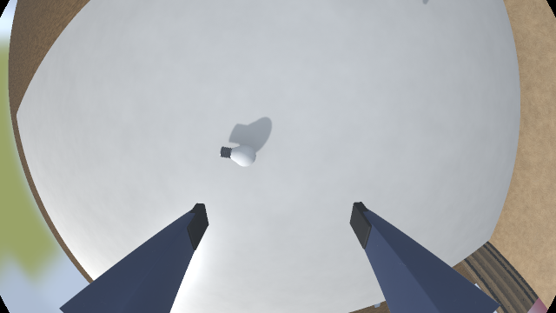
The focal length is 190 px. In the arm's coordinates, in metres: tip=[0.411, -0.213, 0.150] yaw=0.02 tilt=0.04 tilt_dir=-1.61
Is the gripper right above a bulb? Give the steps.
Bulb: pixel (240, 154)
Spot straight below the gripper: (278, 149)
Offset right in the image ≈ -0.046 m
Offset up in the image ≈ 0.001 m
Image right, in the arm's axes = (cos(yaw), sin(yaw)) = (cos(0.02), sin(0.02)) = (1.000, 0.020)
Image up, in the arm's axes = (-sin(yaw), cos(yaw)) = (-0.020, 1.000)
Move = offset right · image right + offset up · image up = -0.046 · (1.000, 0.020) + 0.001 · (-0.020, 1.000) = (-0.046, 0.000) m
Target = tip + move = (0.411, -0.213) + (-0.046, 0.000) = (0.365, -0.213) m
Length of the move = √((-0.046)² + 0.000²) = 0.046 m
Lined up (within 0.02 m)? 0.046 ≥ 0.02, so no
